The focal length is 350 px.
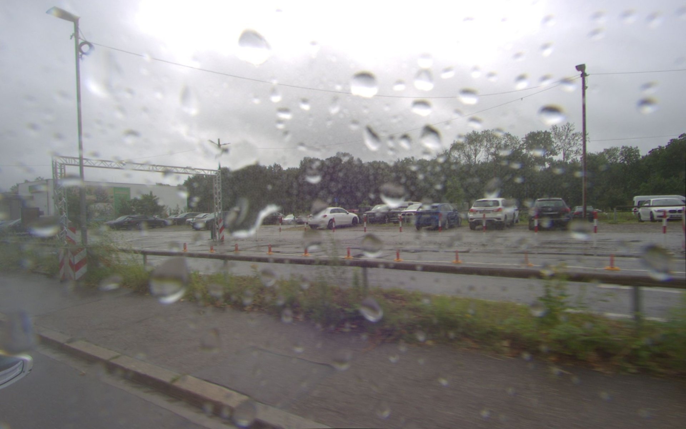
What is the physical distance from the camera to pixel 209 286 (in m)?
6.19

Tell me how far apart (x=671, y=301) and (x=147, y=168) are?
1664 cm

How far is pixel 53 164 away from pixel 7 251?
354 centimetres

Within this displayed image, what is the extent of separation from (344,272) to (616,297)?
4023 mm

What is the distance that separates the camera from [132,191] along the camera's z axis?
7049cm

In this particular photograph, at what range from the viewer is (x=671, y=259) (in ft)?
26.9

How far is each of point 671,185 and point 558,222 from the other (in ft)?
268

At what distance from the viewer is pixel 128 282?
7.58m

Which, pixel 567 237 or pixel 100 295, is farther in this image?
pixel 567 237

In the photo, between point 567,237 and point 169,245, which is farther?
point 169,245

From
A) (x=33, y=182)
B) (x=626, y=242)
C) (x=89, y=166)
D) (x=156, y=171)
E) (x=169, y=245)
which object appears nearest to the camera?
(x=626, y=242)

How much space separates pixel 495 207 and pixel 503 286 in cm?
1276

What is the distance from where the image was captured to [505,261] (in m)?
8.44

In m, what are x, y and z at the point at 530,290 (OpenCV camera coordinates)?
(3.06, 1.09, 5.75)

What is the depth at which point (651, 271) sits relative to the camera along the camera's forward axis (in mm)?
6589

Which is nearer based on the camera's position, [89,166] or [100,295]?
[100,295]

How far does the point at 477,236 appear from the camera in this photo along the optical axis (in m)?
15.1

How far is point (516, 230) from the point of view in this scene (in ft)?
58.4

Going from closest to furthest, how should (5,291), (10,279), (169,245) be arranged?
1. (5,291)
2. (10,279)
3. (169,245)

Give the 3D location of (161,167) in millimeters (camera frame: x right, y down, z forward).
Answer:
(-7928, -2222, 15278)

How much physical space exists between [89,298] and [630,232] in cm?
1841

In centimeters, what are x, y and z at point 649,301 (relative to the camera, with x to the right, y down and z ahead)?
(422, 107, 484)

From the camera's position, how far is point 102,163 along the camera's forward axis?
43.9 feet
